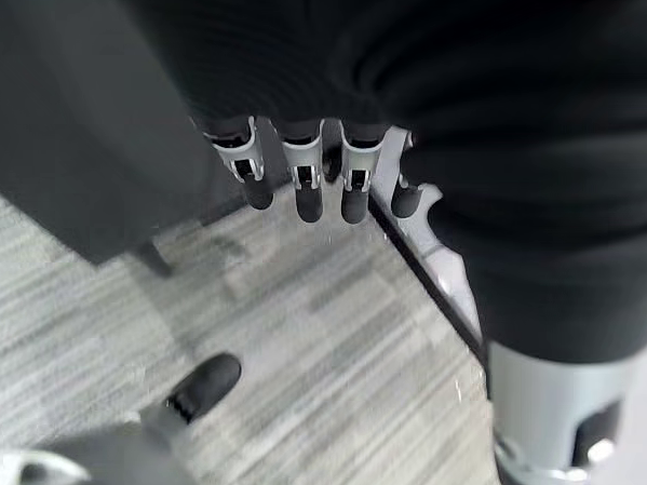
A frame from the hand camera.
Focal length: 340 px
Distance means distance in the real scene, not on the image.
Q: distance from the spot at 19,406 to the spot at 148,392?
A: ~18.5 centimeters
Q: How much distance separates the camera from the spot at 190,239?
A: ~67.3 centimeters
Q: The spot at 566,482 — depth?
A: ~8.2 centimeters
Q: What is the Euclidean distance between the spot at 190,239 and the spot at 554,288?
A: ~68.2 centimeters
Q: For this image, determine the depth of the spot at 19,406.
A: ~53.4 centimeters
Q: How far does the spot at 148,392 lie from the point of view of this shot?
A: ~57.4 centimeters
Q: whether the spot at 588,14 is farther from the viewer than the spot at 212,337
Yes or no?
A: no
Q: Say whether the spot at 554,288 is located less than 10 centimeters from the camera that shot this. Yes or no?
A: yes
